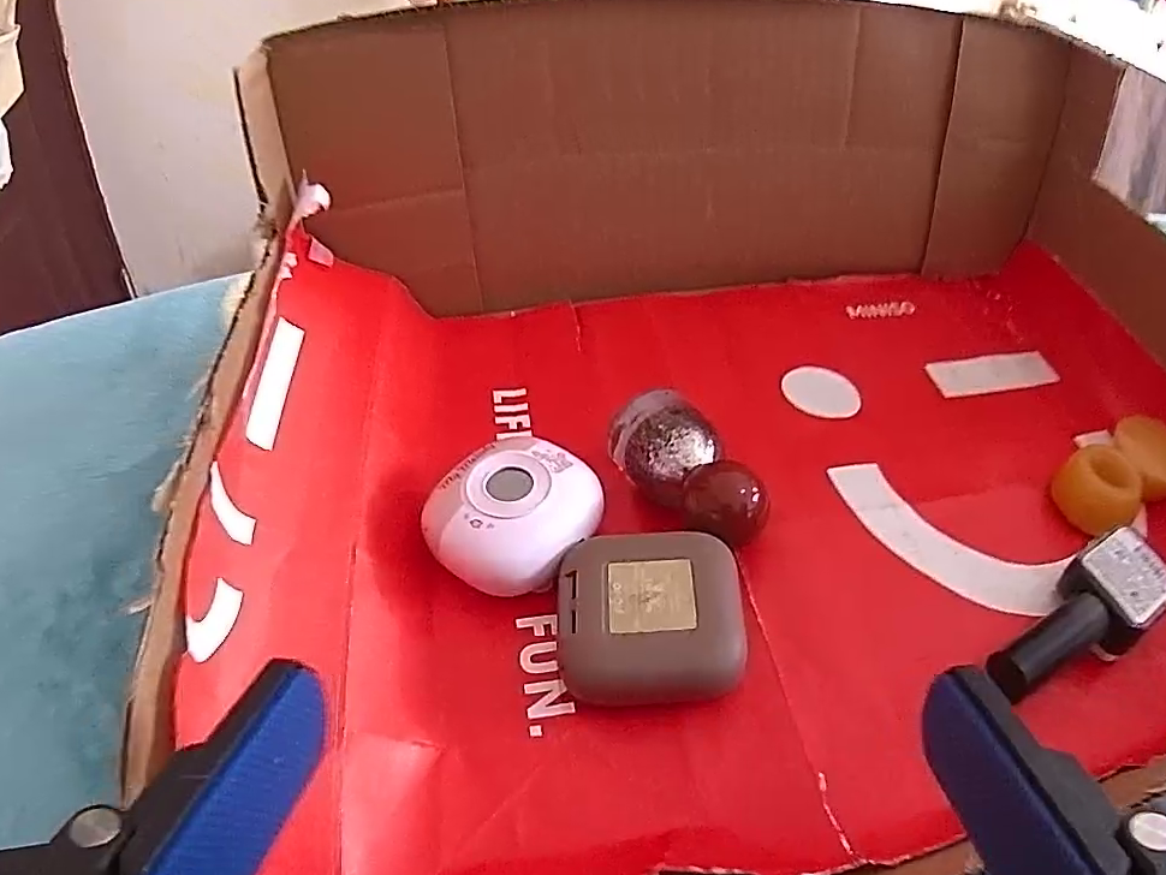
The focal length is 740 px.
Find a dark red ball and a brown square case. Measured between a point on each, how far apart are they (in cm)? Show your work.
Dark red ball: pixel (726, 503), depth ≈ 21.3 cm
Brown square case: pixel (652, 620), depth ≈ 18.6 cm
Offset in the image plane ≈ 3.6 cm
Depth offset = 21.3 - 18.6 = 2.7 cm
Total distance = √(offset in the image plane² + depth offset²) = √(3.6² + 2.7²) = 4.5 cm
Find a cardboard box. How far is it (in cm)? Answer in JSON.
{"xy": [688, 128], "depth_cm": 27.7}
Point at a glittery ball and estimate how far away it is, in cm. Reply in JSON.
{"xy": [666, 434], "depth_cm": 22.7}
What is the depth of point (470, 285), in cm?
30.9
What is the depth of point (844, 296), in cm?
33.1
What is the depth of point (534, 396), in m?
0.281
